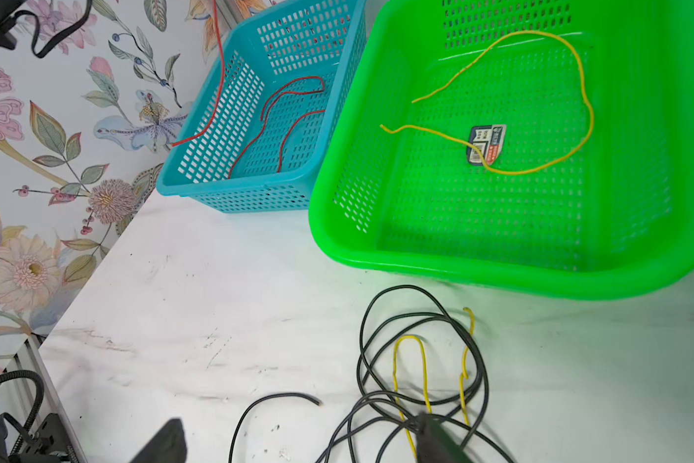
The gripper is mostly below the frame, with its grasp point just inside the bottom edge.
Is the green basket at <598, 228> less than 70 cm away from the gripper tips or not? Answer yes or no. Yes.
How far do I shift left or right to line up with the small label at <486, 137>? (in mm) 206 mm right.
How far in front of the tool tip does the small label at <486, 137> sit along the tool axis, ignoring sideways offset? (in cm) Approximately 32.5 cm.
